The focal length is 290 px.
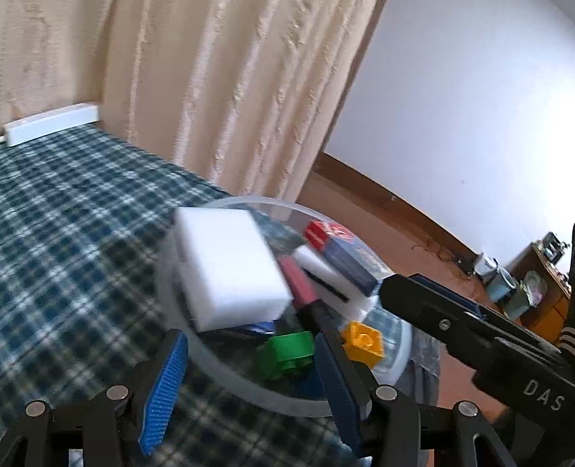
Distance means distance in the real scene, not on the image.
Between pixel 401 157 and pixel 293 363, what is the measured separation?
2.43m

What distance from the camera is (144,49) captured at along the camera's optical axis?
412mm

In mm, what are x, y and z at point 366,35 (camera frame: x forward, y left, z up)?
(1848, -670, 1549)

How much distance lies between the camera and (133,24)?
31.0 cm

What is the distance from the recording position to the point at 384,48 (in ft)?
6.29

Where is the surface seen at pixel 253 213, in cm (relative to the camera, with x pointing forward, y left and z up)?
(31.1, 3.6, 2.1)

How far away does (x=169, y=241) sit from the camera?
21.3cm

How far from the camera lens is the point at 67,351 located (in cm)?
14.1

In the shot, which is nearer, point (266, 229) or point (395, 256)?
point (266, 229)

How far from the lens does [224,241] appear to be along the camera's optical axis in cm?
19.1

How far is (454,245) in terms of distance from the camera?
7.747ft

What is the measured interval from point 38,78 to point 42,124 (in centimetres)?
8.3

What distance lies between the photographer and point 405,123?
2143mm

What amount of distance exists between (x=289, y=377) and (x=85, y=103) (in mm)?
535

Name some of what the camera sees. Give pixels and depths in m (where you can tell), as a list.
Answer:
- plaid-covered counter (16,275): 0.157 m
- clear bowl (206,361)
- white sponge (228,278): 0.171 m

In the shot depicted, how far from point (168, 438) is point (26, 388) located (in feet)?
0.33

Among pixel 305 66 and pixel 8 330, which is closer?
pixel 8 330
